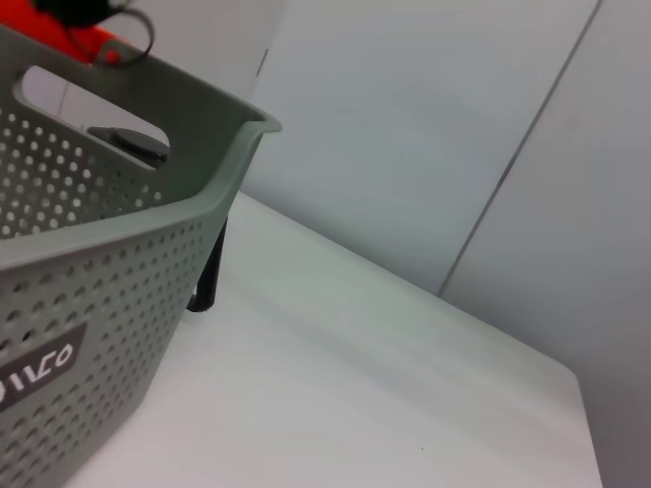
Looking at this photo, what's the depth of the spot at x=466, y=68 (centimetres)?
About 82.3 centimetres
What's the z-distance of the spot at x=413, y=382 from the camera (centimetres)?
About 57.4 centimetres
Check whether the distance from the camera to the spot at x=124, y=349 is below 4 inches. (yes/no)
No
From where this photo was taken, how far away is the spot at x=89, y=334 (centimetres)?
About 23.2 centimetres
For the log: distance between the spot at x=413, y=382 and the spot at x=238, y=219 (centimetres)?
About 33.8 centimetres
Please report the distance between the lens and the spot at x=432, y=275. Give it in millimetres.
About 896 millimetres
